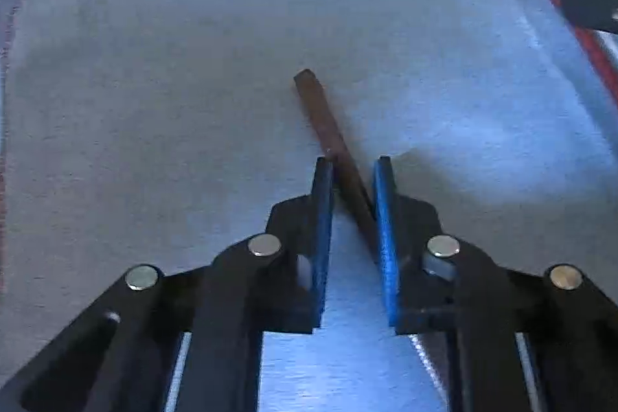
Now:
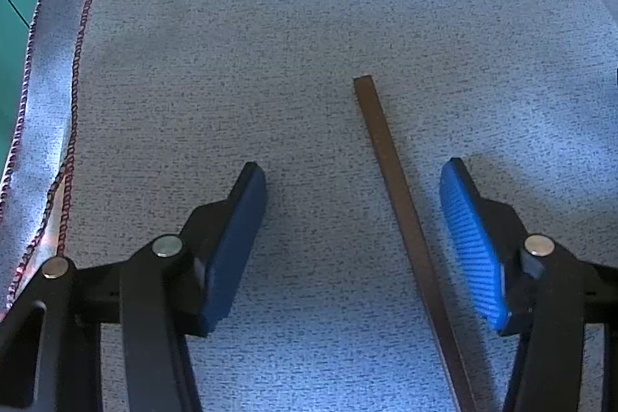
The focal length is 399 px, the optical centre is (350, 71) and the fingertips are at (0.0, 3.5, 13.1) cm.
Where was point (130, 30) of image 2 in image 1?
[52, 42]
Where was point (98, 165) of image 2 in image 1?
[29, 174]
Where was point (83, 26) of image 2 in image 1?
[9, 42]
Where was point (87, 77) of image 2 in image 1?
[14, 90]
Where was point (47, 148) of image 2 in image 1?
out of view
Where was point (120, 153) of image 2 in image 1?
[45, 162]
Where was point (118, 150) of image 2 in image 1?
[43, 159]
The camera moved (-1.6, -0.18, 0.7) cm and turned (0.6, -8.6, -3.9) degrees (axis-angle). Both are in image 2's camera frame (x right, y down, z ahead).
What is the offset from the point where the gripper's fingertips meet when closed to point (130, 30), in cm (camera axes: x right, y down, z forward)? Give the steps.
Match in image 1: (52, 42)
Lens distortion: too large to triangulate
Depth by eye ≈ 16.1 cm
Right of the camera ≈ -10.0 cm
Down from the camera ≈ -1.9 cm
From the fingertips = (right, down, depth) − fingertips = (-10.0, -1.9, 16.1) − (0.0, 3.5, 13.1) = (-10.0, -5.4, 3.0) cm
Between the fingers? no
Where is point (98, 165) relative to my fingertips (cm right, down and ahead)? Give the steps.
Match in image 1: (29, 174)
Lens distortion: too large to triangulate
Depth by eye ≈ 12.4 cm
Right of the camera ≈ -9.4 cm
Down from the camera ≈ 3.5 cm
From the fingertips = (right, down, depth) − fingertips = (-9.4, 3.5, 12.4) − (0.0, 3.5, 13.1) = (-9.4, 0.0, -0.7) cm
Between the fingers? no
